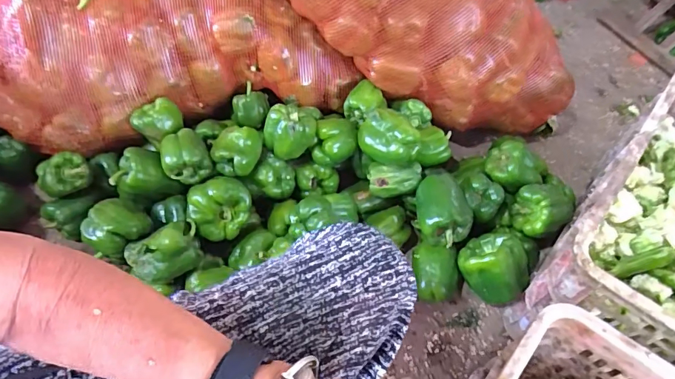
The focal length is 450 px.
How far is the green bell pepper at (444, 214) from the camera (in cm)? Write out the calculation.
Edge pixels: (447, 172), (447, 247)
Physical size ≈ 12.8 cm
Size in pixels = 247 - 172 = 75 px
Distance = focal length · physical size / size in pixels = 450 · 12.8 / 75 = 76.8 cm
